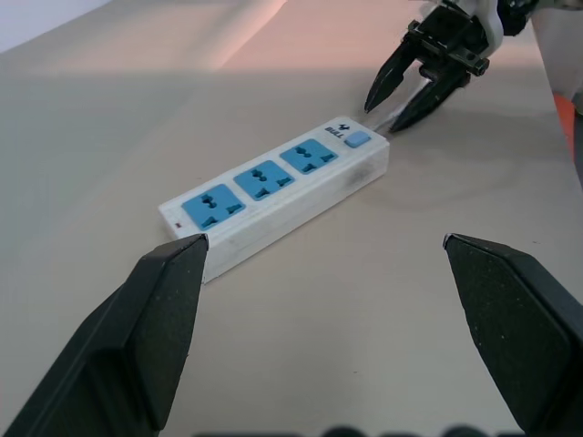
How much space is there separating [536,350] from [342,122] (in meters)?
0.27

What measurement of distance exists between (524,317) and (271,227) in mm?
197

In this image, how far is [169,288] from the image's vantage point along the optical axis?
74 mm

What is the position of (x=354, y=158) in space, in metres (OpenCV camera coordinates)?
(0.048, -0.047, 0.279)

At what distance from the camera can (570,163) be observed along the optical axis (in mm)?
304

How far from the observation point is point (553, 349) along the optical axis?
62mm

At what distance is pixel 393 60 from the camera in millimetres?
343

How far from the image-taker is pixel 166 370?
0.07 meters

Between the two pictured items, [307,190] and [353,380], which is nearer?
[353,380]

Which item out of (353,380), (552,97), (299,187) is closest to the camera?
(353,380)

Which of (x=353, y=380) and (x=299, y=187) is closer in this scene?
(x=353, y=380)

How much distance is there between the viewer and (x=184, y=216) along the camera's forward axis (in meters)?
0.25

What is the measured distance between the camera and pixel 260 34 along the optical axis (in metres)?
0.58

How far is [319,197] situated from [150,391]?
0.716 ft

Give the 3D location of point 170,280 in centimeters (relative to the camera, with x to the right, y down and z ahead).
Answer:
(-2.5, 1.3, 7.4)

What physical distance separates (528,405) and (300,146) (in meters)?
0.25

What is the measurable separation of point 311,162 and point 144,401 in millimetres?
231

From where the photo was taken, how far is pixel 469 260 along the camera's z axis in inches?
3.56

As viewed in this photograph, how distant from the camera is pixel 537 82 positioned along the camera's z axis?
1.320 ft

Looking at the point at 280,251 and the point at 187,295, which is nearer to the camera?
the point at 187,295

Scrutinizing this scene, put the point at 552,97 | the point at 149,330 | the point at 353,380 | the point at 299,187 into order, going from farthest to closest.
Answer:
the point at 552,97 > the point at 299,187 > the point at 353,380 > the point at 149,330

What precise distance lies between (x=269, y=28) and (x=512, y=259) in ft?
2.01

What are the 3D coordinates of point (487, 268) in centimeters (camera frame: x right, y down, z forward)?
(4.5, 1.1, 8.2)
